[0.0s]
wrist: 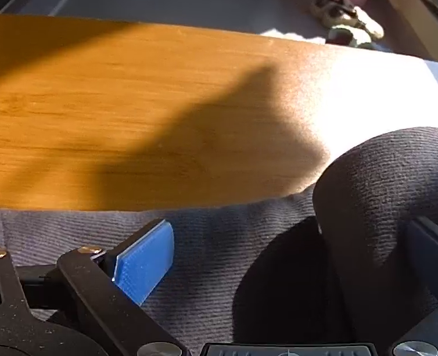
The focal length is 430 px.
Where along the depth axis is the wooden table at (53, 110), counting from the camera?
It's roughly 9.3 inches from the lens.
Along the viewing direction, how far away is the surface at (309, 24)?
It's 62.0 inches away.
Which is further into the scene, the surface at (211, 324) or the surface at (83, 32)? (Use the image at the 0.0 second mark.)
Looks like the surface at (83, 32).
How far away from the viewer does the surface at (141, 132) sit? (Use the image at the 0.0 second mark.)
Looks like 9.4 inches.
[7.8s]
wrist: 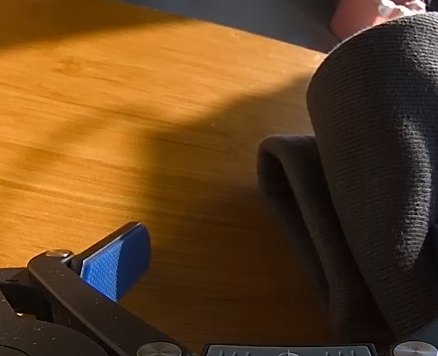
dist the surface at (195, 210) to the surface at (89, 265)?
Looks like 3.4 inches.
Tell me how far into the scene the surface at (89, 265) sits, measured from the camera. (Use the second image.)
Looks like 4.1 inches.
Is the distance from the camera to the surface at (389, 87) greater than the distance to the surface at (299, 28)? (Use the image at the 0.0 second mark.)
nope
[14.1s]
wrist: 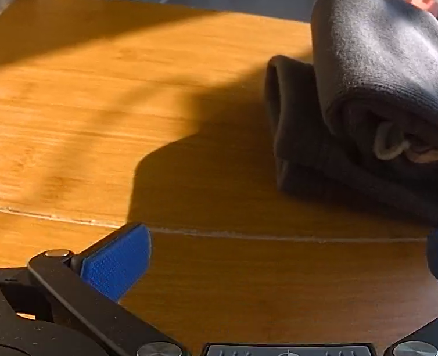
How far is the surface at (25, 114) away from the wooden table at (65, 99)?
About 1.1 inches apart.
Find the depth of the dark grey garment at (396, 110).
It's 7.1 inches away.
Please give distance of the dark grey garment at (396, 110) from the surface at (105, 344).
Roughly 6.2 inches.
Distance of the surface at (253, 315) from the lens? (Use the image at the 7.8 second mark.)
6.2 inches.
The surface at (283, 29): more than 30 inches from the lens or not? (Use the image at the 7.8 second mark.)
yep
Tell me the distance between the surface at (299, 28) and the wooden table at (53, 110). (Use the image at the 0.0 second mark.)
Around 57.2 inches, point to point.
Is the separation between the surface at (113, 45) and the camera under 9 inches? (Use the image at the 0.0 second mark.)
nope
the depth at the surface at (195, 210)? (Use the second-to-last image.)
7.4 inches or so.
